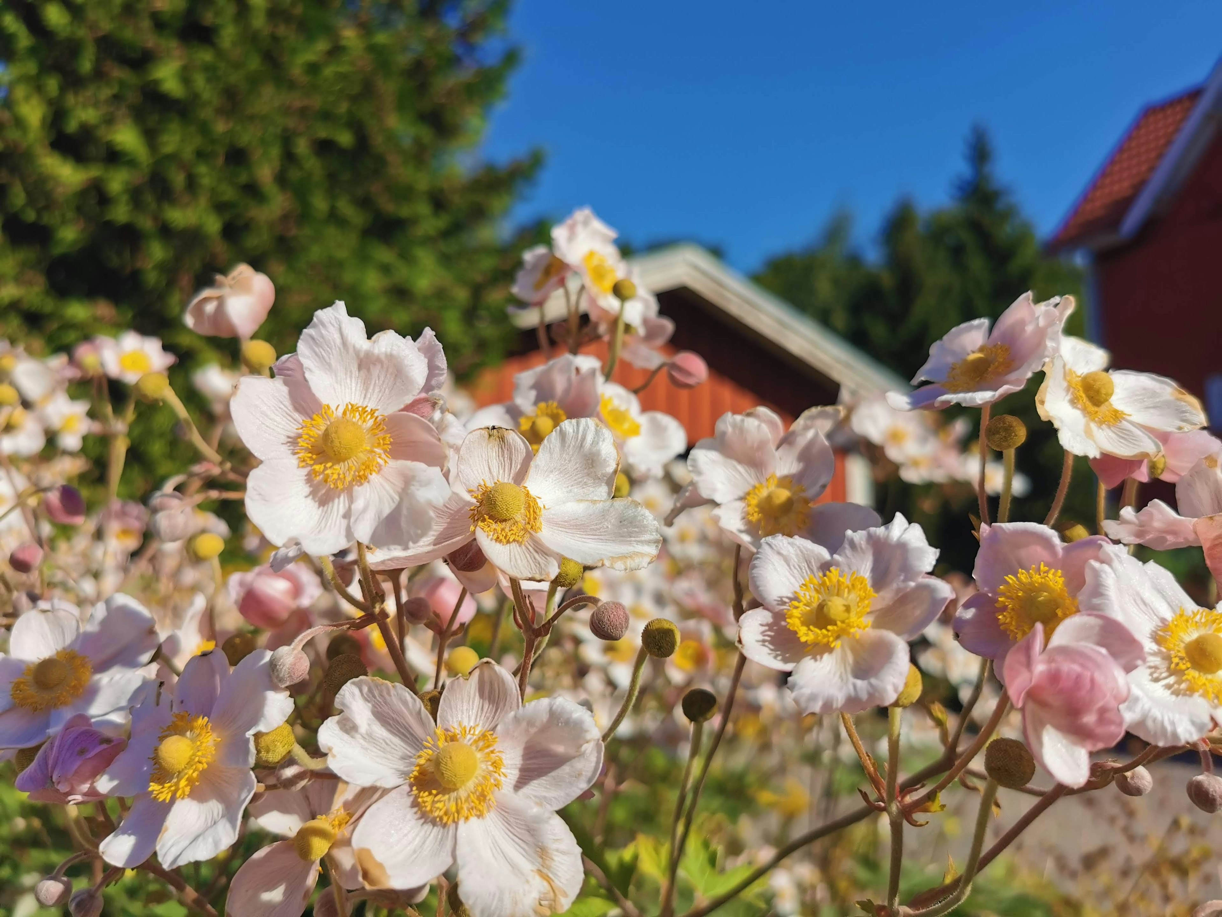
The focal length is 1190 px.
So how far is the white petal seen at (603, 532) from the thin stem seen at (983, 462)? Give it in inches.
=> ~4.3 inches
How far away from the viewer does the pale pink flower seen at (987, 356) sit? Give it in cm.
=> Depth: 32.4 centimetres.
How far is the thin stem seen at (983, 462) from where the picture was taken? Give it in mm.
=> Roughly 315 millimetres.
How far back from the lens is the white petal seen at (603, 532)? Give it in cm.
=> Roughly 27.6 centimetres.
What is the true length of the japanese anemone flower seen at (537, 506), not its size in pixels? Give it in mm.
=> It's about 63 millimetres long.
